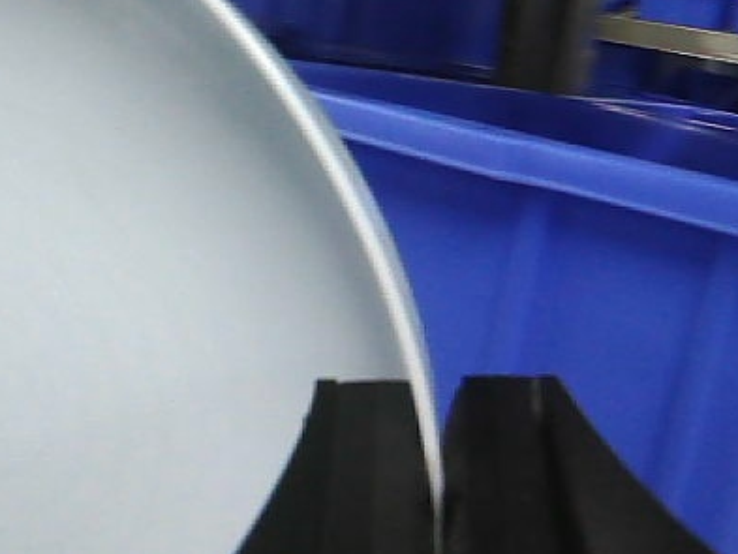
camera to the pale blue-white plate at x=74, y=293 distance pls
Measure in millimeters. The pale blue-white plate at x=74, y=293 lies at roughly 160 millimeters from the camera.
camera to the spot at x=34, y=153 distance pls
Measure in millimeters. The spot at x=34, y=153 lies at roughly 156 millimeters from the camera.
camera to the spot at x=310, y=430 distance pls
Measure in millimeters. The spot at x=310, y=430 lies at roughly 105 millimeters from the camera.
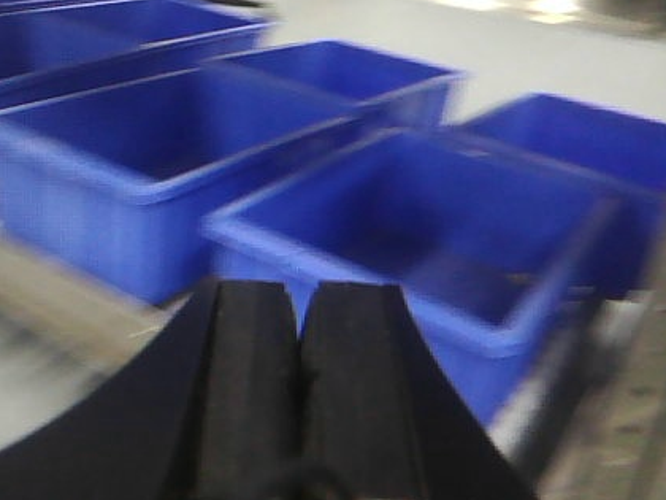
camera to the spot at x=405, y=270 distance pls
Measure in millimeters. The spot at x=405, y=270 lies at roughly 1323 millimeters from the camera.
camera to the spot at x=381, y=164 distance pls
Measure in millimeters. The spot at x=381, y=164 lies at roughly 1161 millimeters from the camera.
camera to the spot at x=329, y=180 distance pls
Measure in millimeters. The spot at x=329, y=180 lies at roughly 1164 millimeters from the camera.
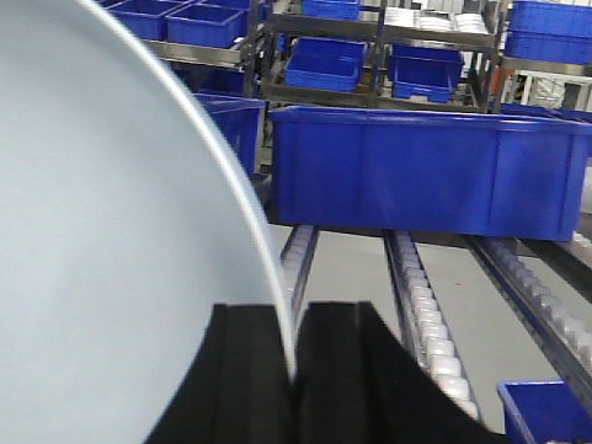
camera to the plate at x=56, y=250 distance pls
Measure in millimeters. The plate at x=56, y=250 lies at roughly 158 millimeters from the camera.
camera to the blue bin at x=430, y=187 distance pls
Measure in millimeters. The blue bin at x=430, y=187 lies at roughly 903 millimeters from the camera.
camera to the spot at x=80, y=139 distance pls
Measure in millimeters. The spot at x=80, y=139 lies at roughly 147 millimeters from the camera.
